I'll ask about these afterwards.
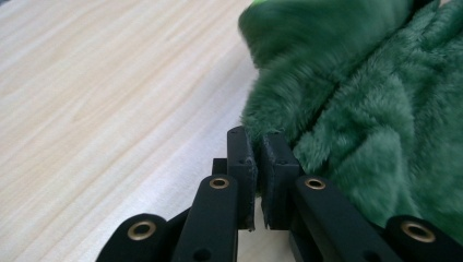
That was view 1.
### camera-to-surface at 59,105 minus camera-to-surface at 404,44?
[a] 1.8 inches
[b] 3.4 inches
[b]

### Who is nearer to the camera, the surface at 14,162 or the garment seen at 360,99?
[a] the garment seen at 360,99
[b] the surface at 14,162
[a]

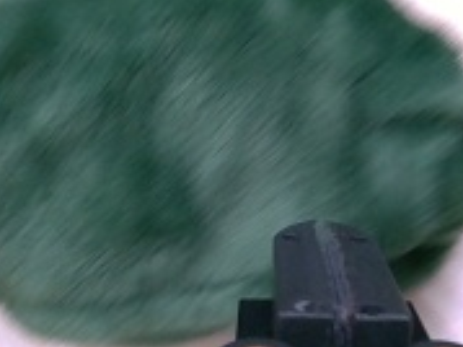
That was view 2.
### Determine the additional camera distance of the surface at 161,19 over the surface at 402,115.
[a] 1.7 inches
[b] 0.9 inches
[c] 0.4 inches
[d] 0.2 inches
[b]

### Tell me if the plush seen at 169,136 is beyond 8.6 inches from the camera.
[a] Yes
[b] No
[b]

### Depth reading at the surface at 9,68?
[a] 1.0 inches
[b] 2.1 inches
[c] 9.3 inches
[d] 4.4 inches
[d]

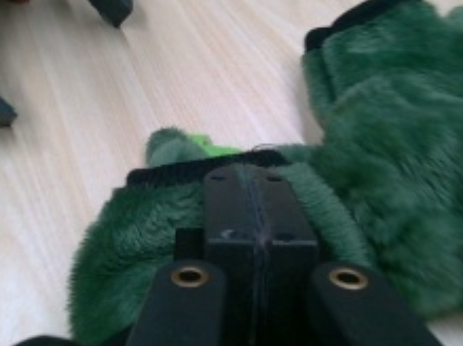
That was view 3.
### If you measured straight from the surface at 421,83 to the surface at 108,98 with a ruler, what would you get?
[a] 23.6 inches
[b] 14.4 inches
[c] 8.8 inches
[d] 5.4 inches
[d]

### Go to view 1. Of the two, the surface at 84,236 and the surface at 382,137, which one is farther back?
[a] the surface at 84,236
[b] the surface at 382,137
[a]

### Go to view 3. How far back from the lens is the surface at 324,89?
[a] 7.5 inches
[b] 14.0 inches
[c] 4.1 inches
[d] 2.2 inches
[a]

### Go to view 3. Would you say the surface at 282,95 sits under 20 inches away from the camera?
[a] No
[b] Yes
[b]

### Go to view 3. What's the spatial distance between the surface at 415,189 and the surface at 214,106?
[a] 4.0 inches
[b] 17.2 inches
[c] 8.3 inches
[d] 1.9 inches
[a]

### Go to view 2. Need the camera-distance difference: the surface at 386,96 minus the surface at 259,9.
-0.8 inches

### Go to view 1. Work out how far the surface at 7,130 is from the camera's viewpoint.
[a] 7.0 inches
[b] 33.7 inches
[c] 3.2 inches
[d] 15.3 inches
[a]

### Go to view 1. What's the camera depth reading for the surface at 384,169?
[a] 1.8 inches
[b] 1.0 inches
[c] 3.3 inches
[c]

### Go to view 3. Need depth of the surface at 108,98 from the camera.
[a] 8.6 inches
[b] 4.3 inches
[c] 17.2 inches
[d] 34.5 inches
[a]

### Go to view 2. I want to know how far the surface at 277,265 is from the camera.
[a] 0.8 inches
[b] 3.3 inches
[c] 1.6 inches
[b]

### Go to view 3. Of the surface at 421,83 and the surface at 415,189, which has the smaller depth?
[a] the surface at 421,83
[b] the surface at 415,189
[b]

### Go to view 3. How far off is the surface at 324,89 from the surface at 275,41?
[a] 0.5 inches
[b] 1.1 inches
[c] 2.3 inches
[c]

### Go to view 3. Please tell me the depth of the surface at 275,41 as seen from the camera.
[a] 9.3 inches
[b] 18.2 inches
[a]

